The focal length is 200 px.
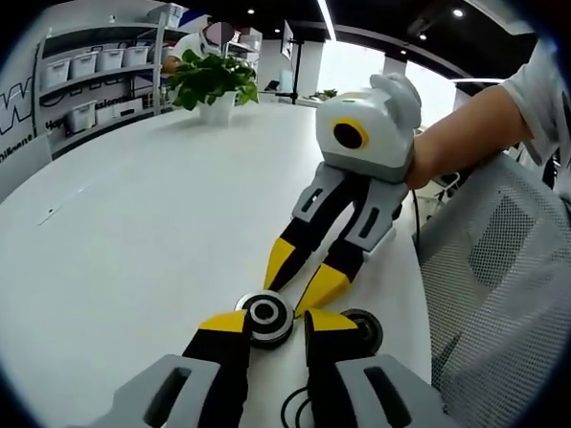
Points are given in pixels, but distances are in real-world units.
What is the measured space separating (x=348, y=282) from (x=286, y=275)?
2.05 inches

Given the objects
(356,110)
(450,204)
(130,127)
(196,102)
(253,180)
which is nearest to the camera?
(356,110)

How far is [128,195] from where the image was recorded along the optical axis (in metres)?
0.256

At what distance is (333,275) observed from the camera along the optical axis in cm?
13.2

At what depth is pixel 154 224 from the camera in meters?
0.212

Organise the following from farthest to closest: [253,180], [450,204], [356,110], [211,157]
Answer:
[211,157]
[253,180]
[450,204]
[356,110]

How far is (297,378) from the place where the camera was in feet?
0.341

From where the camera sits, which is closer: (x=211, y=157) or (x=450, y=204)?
(x=450, y=204)

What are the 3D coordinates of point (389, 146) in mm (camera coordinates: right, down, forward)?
(71, -47, 121)

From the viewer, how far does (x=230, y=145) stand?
1.543ft

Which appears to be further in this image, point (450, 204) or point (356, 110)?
point (450, 204)

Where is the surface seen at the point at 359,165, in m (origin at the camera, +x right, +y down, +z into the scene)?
(0.060, -0.040, 0.153)

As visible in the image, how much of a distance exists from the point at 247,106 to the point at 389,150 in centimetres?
128.1

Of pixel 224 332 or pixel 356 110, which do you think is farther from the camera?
pixel 356 110

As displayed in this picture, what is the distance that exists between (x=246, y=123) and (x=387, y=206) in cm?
70.6

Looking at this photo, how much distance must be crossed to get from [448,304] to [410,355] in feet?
0.308

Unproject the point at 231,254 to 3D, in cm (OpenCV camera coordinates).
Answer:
(-5.3, 3.9, 19.2)

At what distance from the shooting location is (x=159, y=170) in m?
0.332

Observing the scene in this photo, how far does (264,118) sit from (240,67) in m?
0.267

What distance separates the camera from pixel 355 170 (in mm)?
164

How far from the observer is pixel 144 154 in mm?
404

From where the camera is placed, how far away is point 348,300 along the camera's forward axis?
16.2cm

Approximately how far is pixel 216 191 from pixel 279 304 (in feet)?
0.669
